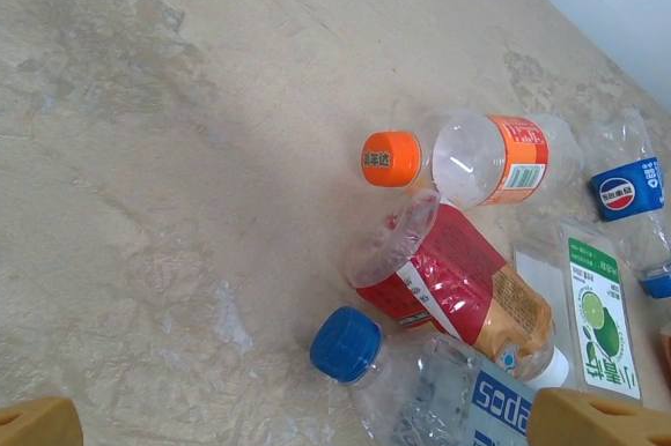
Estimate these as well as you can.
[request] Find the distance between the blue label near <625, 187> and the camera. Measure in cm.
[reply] 36.2 cm
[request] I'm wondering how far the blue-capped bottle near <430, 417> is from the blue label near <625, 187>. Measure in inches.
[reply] 11.7 in
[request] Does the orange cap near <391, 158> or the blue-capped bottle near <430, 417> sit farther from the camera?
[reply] the orange cap
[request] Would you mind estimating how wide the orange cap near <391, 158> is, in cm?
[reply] 3.3 cm
